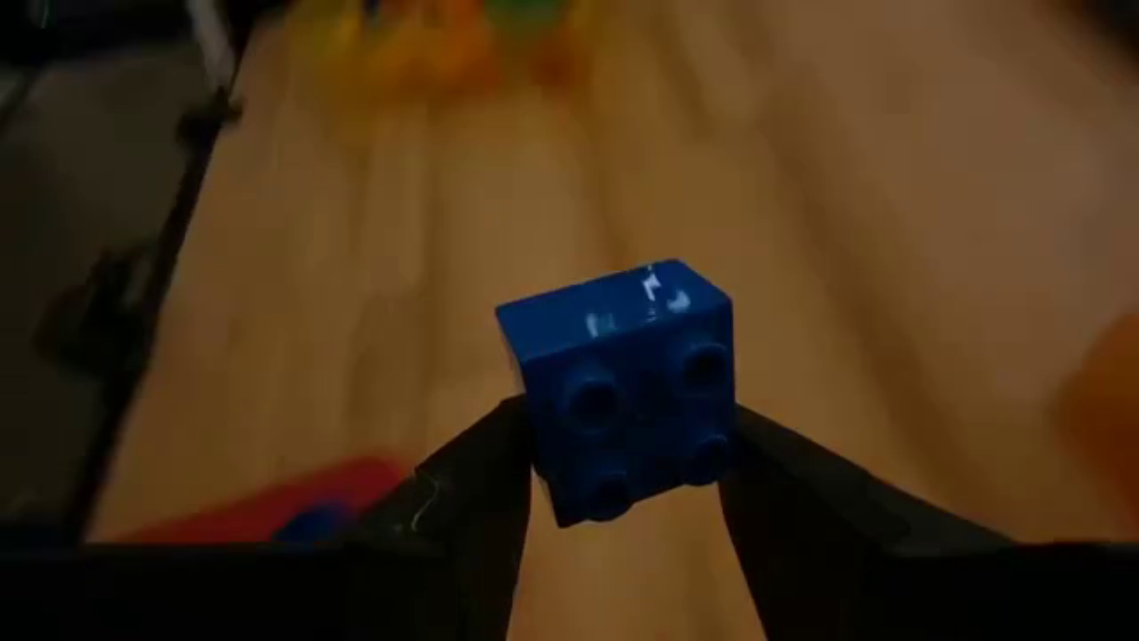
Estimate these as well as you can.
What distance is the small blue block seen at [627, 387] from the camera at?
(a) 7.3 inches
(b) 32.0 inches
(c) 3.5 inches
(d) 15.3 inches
(c)
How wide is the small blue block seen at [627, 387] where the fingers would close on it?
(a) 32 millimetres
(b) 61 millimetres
(a)
